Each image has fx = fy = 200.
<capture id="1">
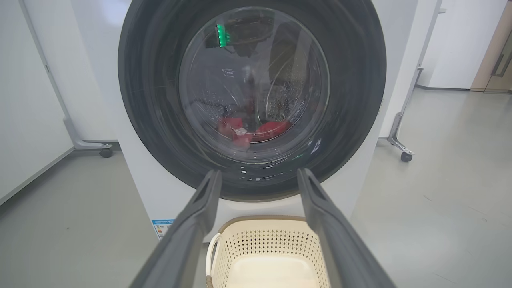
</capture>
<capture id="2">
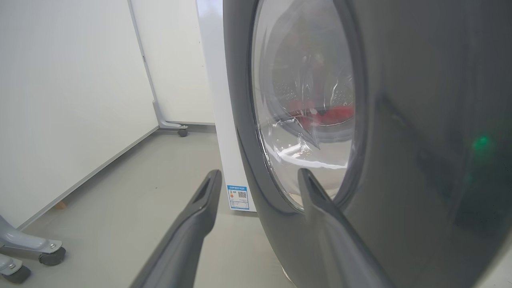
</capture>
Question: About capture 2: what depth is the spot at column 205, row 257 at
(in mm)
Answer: 497 millimeters

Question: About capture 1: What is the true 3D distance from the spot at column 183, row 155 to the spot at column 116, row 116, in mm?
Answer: 153 millimeters

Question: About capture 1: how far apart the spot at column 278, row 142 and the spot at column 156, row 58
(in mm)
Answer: 289 millimeters

